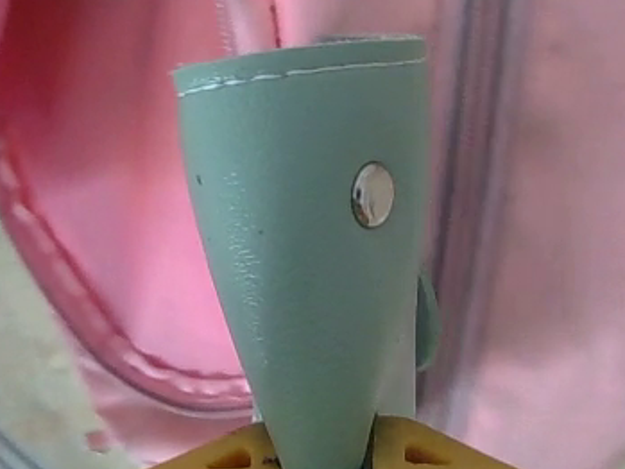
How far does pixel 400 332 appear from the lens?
0.262 ft

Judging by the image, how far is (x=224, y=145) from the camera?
0.224ft

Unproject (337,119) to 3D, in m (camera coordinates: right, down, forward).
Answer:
(0.002, -0.011, 0.068)

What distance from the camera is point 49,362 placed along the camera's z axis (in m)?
0.59

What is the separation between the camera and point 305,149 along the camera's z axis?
0.221 ft

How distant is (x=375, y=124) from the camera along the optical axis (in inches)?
2.74

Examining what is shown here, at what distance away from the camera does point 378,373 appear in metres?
0.08

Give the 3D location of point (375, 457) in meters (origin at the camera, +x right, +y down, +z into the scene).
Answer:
(0.007, 0.025, 0.080)

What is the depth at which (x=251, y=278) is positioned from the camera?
0.234 ft

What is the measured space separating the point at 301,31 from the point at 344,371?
0.09 meters

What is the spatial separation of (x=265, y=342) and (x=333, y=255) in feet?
0.04

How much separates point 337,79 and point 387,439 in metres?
0.04

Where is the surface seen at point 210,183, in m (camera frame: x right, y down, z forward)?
(-0.010, -0.005, 0.071)

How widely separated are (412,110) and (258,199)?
0.063ft

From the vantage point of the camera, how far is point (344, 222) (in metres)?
0.07

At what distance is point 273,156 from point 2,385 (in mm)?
732

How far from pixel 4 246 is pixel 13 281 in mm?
33

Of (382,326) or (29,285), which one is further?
(29,285)

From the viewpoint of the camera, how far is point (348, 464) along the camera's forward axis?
0.08m
